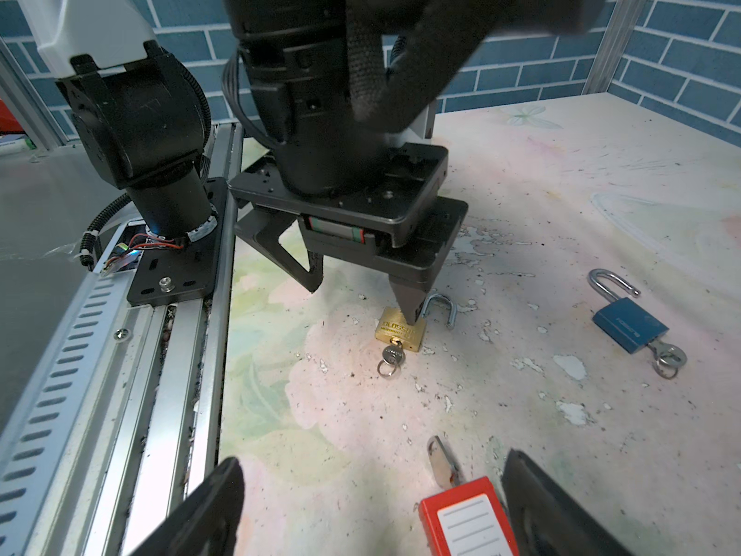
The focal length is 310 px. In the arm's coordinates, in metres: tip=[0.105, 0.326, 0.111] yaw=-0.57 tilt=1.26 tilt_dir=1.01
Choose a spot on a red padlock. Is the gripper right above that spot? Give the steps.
Red padlock: pixel (470, 522)
Going straight down, the gripper lands at: (370, 540)
Gap right in the image: about 0.049 m
Gap up in the image: about 0.003 m
Image right, in the arm's axes = (cos(yaw), sin(yaw)) = (cos(-0.57), sin(-0.57)) = (0.842, -0.540)
Image up, in the arm's axes = (-sin(yaw), cos(yaw)) = (0.540, 0.842)
Move = gap right * image right + gap up * image up = 0.049 * (0.842, -0.540) + 0.003 * (0.540, 0.842) = (0.043, -0.024) m
New position = tip + move = (0.105, 0.326) + (0.043, -0.024) = (0.148, 0.302) m
Distance to move = sqrt(0.043^2 + (-0.024)^2) = 0.049 m
Lined up (within 0.02 m)? 0.049 >= 0.02, so no
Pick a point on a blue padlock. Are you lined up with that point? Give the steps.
Blue padlock: pixel (630, 325)
Going straight down, the gripper lands at: (370, 540)
Gap right in the image: about 0.197 m
Gap up in the image: about 0.118 m
Image right, in the arm's axes = (cos(yaw), sin(yaw)) = (cos(-0.57), sin(-0.57)) = (0.842, -0.540)
Image up, in the arm's axes = (-sin(yaw), cos(yaw)) = (0.540, 0.842)
Move = gap right * image right + gap up * image up = 0.197 * (0.842, -0.540) + 0.118 * (0.540, 0.842) = (0.230, -0.007) m
New position = tip + move = (0.105, 0.326) + (0.230, -0.007) = (0.335, 0.319) m
Distance to move = sqrt(0.230^2 + (-0.007)^2) = 0.230 m
Lined up (within 0.02 m)? 0.230 >= 0.02, so no
